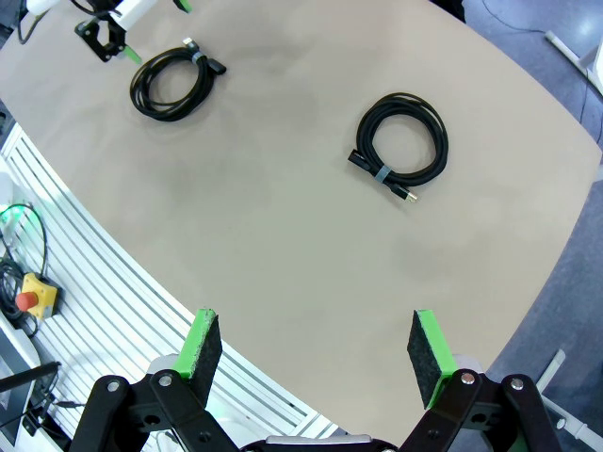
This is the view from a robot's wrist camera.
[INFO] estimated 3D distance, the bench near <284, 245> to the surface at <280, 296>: 6.4 cm
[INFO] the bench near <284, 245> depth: 43.0 cm
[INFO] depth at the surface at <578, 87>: 123.9 cm
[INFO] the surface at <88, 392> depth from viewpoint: 59.2 cm
